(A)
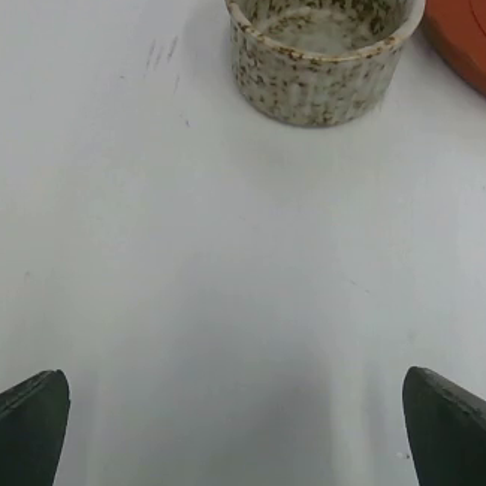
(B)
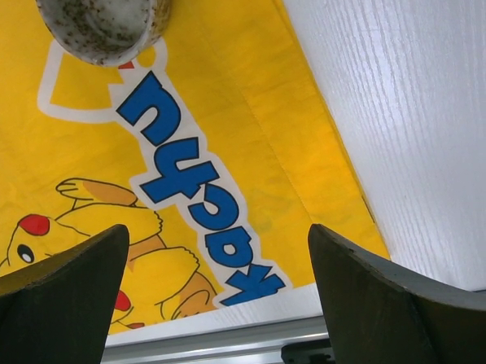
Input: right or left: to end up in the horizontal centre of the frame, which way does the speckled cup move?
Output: Right.
